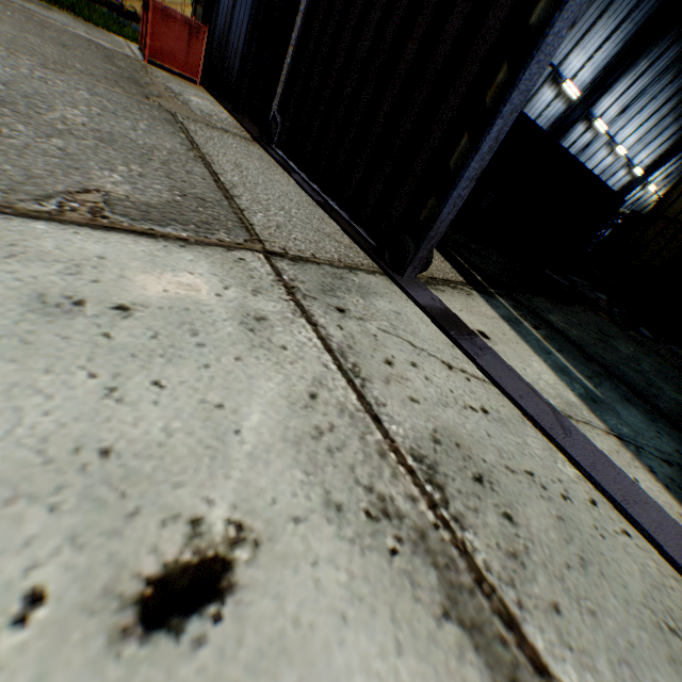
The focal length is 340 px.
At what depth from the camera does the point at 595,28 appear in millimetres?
14359

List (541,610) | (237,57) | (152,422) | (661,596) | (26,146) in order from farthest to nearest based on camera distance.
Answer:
(237,57) > (26,146) > (661,596) > (541,610) > (152,422)

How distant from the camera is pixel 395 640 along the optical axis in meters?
1.18

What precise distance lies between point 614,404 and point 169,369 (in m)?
4.50

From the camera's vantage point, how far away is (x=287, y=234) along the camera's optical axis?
3582 mm

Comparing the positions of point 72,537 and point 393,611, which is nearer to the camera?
point 72,537

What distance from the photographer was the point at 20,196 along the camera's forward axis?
2.18 metres

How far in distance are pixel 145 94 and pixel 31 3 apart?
547 cm

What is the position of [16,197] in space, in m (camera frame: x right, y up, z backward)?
(-2.05, 0.91, -2.15)

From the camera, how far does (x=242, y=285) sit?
248cm

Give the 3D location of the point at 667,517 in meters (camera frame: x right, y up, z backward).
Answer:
(2.31, -1.25, -2.41)

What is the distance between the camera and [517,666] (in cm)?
128

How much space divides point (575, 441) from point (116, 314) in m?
3.29

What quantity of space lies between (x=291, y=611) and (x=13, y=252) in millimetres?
2176

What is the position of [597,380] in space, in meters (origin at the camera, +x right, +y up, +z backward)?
(3.16, -0.49, -4.20)

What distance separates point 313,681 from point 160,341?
151 centimetres

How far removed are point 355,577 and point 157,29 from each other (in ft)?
36.0

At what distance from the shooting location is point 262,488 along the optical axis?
4.56ft

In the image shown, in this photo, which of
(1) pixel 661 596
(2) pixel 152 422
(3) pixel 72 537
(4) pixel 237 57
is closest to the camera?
(3) pixel 72 537

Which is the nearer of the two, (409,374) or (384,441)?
(384,441)

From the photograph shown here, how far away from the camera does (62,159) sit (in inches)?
110

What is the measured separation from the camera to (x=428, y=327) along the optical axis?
3297 millimetres

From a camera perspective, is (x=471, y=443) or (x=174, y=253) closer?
(x=471, y=443)
